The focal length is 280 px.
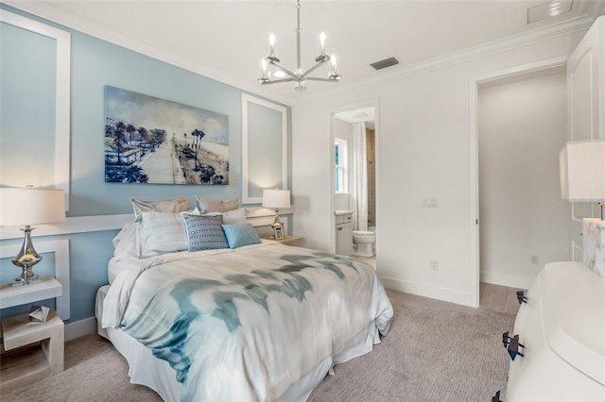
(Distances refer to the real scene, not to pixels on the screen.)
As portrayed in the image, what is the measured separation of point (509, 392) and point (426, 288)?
2736 millimetres

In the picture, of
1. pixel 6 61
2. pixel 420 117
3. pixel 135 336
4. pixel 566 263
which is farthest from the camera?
pixel 420 117

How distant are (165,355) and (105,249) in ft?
5.13

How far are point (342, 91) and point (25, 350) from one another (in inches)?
163

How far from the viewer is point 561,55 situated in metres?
2.57

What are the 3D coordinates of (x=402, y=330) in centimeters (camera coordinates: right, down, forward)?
(88, 114, 247)

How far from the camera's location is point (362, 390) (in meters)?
1.71

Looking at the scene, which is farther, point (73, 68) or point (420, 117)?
point (420, 117)

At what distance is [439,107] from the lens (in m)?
3.19

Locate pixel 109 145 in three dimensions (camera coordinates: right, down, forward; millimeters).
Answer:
(-1764, -505, 2564)

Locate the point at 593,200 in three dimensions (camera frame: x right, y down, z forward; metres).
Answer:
(1.22, 0.00, 1.18)

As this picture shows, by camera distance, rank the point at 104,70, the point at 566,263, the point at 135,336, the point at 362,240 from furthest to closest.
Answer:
1. the point at 362,240
2. the point at 104,70
3. the point at 135,336
4. the point at 566,263

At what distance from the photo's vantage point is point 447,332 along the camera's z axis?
2428mm

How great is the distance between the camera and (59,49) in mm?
2307

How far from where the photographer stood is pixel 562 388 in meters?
0.60

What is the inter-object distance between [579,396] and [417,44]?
3.10m

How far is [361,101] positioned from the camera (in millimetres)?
3777

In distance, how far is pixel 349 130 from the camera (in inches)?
250

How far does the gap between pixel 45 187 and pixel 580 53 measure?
4.27m

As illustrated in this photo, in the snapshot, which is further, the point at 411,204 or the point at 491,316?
the point at 411,204

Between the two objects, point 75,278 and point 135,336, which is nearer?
point 135,336

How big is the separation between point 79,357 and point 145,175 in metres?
1.58

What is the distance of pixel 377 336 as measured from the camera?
2.28m
